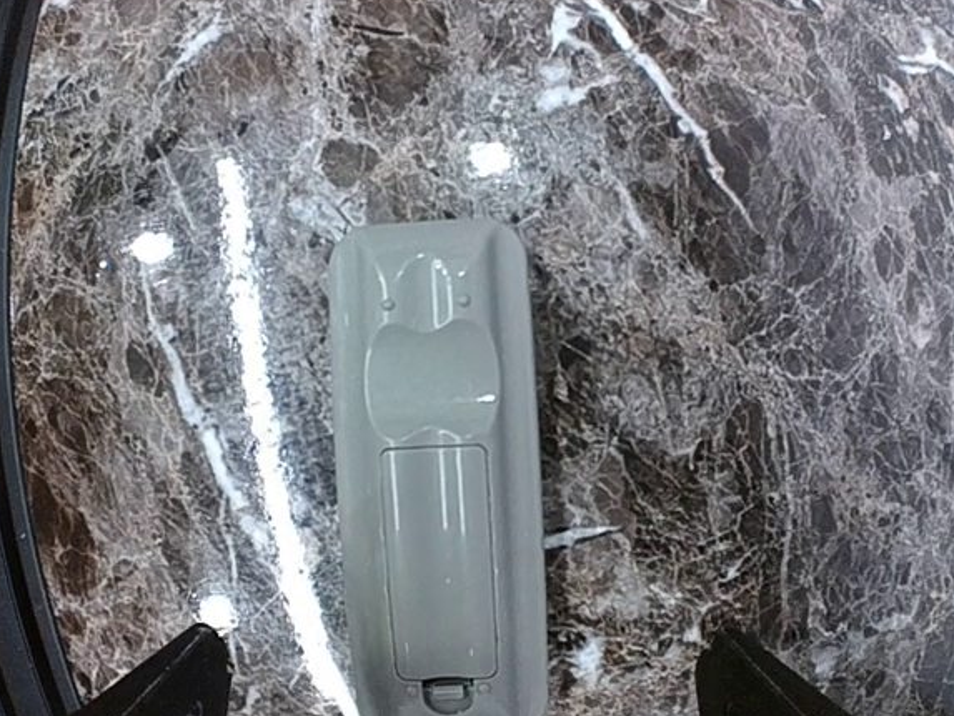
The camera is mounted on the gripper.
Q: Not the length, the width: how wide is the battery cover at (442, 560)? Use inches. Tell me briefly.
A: It's about 1.0 in across.
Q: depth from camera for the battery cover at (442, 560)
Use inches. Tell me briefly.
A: 4.9 in.
